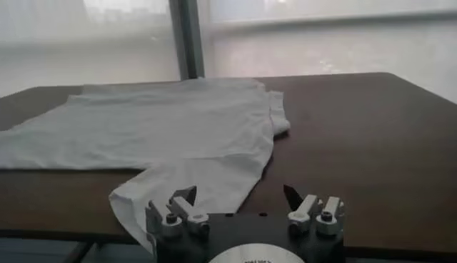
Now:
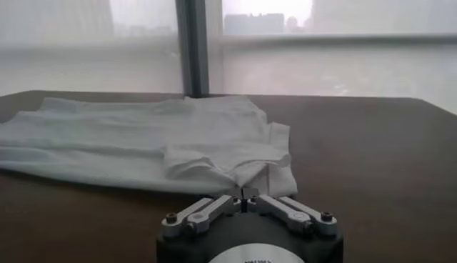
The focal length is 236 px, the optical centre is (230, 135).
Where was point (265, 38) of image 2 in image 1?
[254, 23]
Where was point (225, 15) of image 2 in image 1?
[212, 2]
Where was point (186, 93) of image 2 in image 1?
[182, 80]
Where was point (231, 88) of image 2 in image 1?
[226, 73]
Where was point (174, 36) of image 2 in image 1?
[169, 26]
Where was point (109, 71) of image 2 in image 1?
[106, 63]
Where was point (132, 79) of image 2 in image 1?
[129, 70]
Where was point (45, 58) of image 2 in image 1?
[40, 54]
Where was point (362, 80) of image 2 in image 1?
[345, 57]
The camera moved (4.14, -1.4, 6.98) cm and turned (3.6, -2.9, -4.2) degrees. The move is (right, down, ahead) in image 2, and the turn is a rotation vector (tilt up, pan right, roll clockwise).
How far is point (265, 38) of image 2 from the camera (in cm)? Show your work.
In image 1: (254, 23)
Lens distortion: small
Corrected for the turn = (254, 23) rotated by (-3.6, 2.9, 4.2) degrees = (273, 42)
Disparity in x = 273 - 265 = 8 px, too small to triangulate
Estimated depth ≈ 82.1 cm
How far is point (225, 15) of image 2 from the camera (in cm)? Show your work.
In image 1: (212, 2)
Lens distortion: small
Corrected for the turn = (212, 2) rotated by (-3.6, 2.9, 4.2) degrees = (233, 21)
Disparity in x = 233 - 225 = 8 px, too small to triangulate
Estimated depth ≈ 81.8 cm
